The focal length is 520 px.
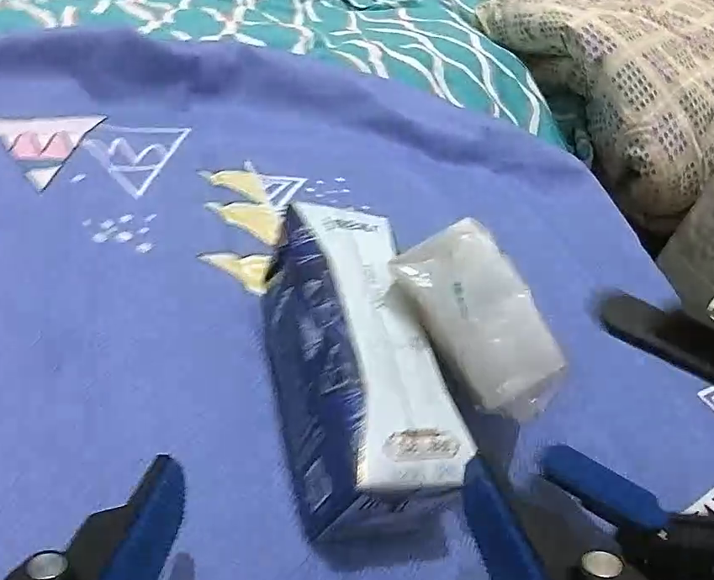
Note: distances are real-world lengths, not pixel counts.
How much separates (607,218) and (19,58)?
538 millimetres

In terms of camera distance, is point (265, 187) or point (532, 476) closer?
point (532, 476)

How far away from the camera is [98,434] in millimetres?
158

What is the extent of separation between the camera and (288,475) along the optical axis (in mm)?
174

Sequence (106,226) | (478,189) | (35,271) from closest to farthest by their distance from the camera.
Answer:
(35,271) → (106,226) → (478,189)

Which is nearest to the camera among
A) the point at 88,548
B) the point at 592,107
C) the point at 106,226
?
the point at 88,548

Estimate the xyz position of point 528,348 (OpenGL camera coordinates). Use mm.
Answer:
(56, -18, -162)

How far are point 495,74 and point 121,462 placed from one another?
0.663 meters

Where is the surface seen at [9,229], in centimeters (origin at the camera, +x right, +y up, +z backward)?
(-17.0, 3.4, -21.2)

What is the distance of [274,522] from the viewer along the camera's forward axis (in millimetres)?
159

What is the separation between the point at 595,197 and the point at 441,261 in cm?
38.3

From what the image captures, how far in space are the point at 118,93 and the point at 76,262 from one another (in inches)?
7.61

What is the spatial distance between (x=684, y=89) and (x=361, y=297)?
0.638m

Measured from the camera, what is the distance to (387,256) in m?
0.195

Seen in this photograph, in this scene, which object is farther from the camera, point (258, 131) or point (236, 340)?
point (258, 131)

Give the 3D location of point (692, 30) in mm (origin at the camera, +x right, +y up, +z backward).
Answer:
(543, 431, -626)

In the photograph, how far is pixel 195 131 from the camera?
13.18 inches

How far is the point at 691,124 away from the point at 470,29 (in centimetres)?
35.9

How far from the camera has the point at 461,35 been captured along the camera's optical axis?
68.7 cm

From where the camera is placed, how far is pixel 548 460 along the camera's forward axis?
18.7 cm

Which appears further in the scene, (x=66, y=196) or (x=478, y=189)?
(x=478, y=189)

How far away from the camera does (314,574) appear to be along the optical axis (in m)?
0.150

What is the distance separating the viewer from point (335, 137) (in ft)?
1.272
